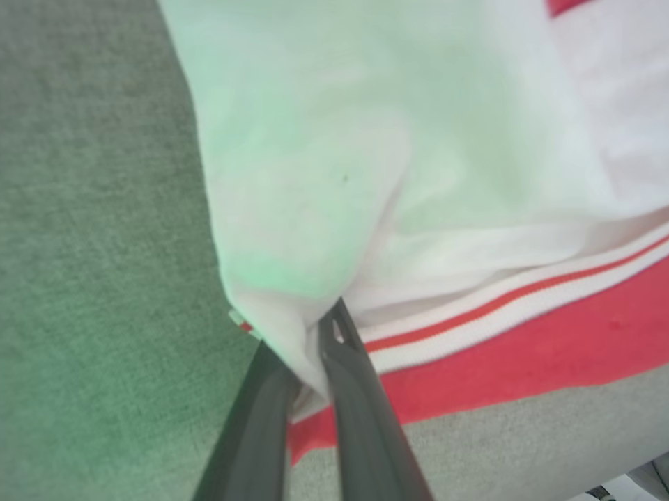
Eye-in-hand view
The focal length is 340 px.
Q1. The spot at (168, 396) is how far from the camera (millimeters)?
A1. ~77 mm

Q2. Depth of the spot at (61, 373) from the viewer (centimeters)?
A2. ~6.7 cm

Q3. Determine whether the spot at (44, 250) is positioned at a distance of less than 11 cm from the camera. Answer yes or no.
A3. yes

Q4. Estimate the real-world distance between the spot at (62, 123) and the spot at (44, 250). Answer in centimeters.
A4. ~2.3 cm

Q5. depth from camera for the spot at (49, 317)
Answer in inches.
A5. ~2.4 in

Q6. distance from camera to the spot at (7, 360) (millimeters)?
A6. ~62 mm

